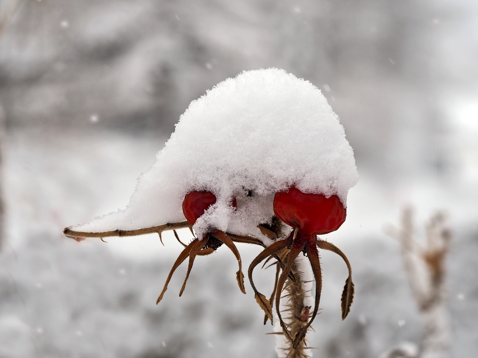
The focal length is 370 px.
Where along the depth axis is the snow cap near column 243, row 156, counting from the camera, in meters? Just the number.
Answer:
0.115
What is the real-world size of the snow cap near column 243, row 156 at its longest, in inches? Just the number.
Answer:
3.7
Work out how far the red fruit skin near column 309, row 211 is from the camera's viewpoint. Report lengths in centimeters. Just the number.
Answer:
10.7
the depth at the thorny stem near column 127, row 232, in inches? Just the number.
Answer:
4.9
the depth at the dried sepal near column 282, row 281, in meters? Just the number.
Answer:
0.106
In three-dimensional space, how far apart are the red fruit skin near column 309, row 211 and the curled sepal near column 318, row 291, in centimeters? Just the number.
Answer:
2.3
